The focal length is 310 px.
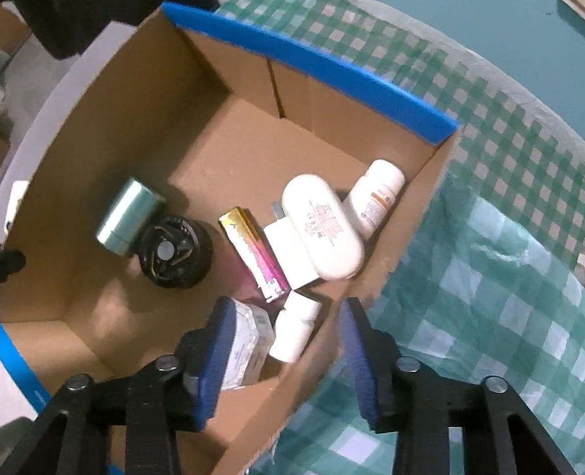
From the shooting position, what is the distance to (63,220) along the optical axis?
7.98 inches

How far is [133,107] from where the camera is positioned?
8.32 inches

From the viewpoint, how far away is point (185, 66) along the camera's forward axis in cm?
23.1

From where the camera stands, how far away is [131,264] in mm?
252

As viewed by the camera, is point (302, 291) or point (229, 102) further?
point (229, 102)

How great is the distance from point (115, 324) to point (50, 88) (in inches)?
67.95

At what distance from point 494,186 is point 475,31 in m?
0.355

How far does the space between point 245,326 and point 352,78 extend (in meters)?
0.167

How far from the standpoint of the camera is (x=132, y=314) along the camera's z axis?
0.246 meters

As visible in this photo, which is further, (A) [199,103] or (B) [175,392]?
(A) [199,103]

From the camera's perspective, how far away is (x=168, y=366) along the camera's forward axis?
76 millimetres

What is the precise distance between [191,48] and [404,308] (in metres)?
0.277

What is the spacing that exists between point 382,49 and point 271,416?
74.6cm

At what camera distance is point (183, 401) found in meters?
0.069

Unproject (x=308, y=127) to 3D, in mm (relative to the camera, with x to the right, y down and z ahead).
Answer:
(14, -92, 248)

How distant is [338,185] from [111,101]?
0.631 feet

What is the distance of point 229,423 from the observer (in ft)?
0.739

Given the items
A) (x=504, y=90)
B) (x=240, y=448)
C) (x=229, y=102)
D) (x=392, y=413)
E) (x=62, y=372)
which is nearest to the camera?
(x=392, y=413)

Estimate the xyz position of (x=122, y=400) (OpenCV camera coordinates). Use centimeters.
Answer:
(-4.6, 4.5, 6.6)

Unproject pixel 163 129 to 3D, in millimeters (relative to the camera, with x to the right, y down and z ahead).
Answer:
(-122, -102, 260)

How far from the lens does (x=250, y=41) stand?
0.162 metres

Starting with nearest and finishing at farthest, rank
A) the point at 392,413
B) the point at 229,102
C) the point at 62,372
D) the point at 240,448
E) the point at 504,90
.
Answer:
1. the point at 392,413
2. the point at 240,448
3. the point at 62,372
4. the point at 229,102
5. the point at 504,90
